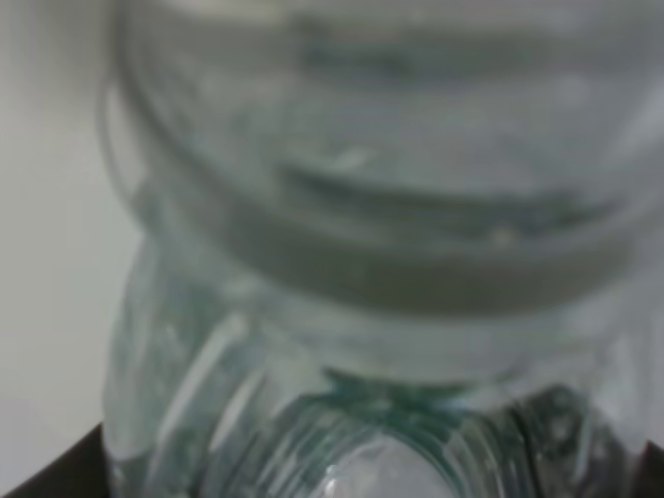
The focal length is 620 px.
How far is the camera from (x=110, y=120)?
0.654 ft

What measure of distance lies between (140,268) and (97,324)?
0.097ft

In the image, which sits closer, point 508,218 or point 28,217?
point 28,217

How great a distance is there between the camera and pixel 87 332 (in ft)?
0.797

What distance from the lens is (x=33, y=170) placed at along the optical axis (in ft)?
0.602

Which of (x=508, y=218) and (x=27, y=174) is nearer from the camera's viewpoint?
(x=27, y=174)

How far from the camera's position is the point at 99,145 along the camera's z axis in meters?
0.201

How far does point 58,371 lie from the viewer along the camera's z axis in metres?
0.239

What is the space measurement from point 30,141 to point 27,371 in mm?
90

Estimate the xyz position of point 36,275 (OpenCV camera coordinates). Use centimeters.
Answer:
(-9.5, 0.7, 20.5)

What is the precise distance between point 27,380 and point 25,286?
0.043m

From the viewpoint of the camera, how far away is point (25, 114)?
0.172 meters

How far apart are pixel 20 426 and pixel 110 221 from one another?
3.37 inches

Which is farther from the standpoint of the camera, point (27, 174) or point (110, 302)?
point (110, 302)

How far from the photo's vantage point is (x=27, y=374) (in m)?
0.224

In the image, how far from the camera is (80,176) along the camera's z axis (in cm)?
20.1

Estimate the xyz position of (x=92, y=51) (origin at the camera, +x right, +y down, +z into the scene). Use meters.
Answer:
(-0.068, -0.058, 0.182)

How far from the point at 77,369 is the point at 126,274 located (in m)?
0.043

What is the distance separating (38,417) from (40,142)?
11.7 cm

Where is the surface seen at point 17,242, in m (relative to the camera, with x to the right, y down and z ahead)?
(-0.095, -0.003, 0.191)

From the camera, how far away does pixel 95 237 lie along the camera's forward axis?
0.221m
